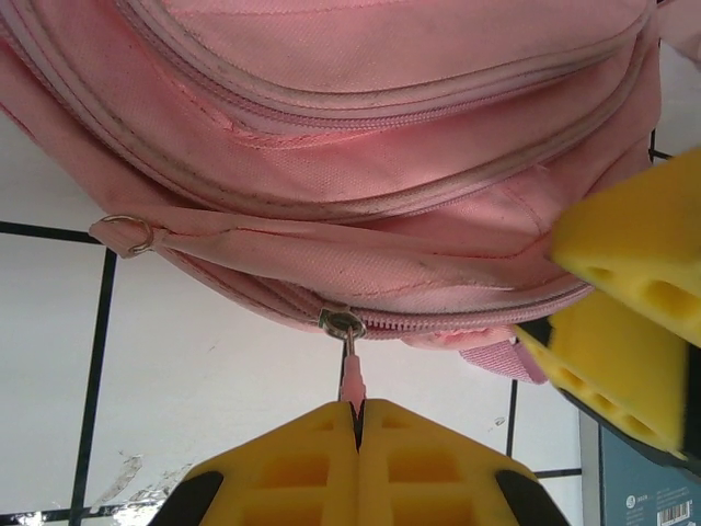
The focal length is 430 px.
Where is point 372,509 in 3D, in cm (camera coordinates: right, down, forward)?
(0.3, 3.2, 5.6)

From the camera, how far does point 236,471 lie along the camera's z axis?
6.4 centimetres

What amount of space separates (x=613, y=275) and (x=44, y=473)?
0.191 meters

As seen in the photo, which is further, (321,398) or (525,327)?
(321,398)

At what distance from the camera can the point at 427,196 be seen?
0.132 m

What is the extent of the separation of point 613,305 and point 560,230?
0.054 meters

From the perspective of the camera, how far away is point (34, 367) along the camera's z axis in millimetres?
152

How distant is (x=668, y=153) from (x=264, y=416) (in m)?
0.300

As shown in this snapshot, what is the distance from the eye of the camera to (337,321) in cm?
11.4

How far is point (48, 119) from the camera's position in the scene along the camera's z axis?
122 millimetres

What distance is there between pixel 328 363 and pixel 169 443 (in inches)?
2.78

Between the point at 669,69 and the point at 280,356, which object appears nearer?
the point at 280,356

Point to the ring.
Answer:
(124, 232)

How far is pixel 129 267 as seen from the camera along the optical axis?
0.164 m

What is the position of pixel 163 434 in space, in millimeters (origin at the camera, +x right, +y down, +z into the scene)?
(-72, 66, 167)

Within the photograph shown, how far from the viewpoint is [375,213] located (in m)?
0.127

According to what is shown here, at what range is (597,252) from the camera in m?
0.099

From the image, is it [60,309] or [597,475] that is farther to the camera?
[597,475]
